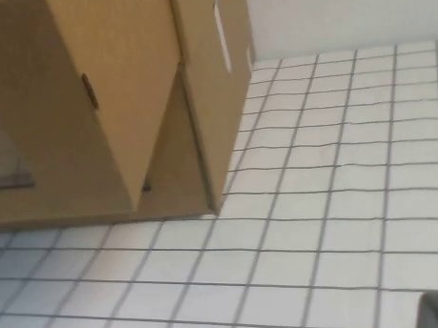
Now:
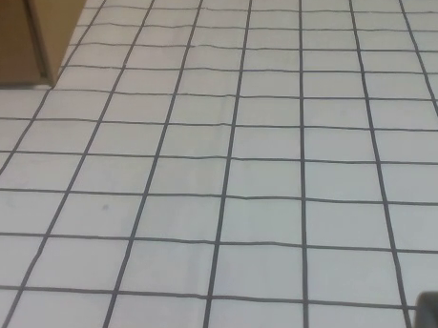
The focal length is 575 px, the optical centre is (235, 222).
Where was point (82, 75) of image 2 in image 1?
[241, 203]
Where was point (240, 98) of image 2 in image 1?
[388, 222]
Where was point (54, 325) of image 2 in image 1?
out of view
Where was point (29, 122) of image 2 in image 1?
[199, 253]
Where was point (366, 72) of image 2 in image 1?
out of view
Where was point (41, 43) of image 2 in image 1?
[208, 183]
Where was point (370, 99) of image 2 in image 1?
out of view
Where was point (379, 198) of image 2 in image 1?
out of view
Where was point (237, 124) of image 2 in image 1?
[385, 251]
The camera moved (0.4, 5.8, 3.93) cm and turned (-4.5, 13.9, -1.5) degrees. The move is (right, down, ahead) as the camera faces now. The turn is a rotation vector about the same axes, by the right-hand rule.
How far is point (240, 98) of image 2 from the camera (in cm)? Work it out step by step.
In image 1: (388, 222)
Lens distortion: small
Corrected for the turn = (388, 222) rotated by (4.5, -13.9, 1.5) degrees = (246, 179)
Shift in y = 179 - 98 = 81 px
Pixels from centre = 179 - 222 = -43 px
Depth = (focal length * move down - pixels from centre * move ahead) / shift = (575 * 5.8 - (-43) * 3.93) / 81 = (3335 - (-168.99)) / 81 = 3503.99 / 81 = 43.3 cm
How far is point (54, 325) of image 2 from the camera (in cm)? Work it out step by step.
In image 1: out of view, so can't triangulate
Estimated depth ~ 28.1 cm
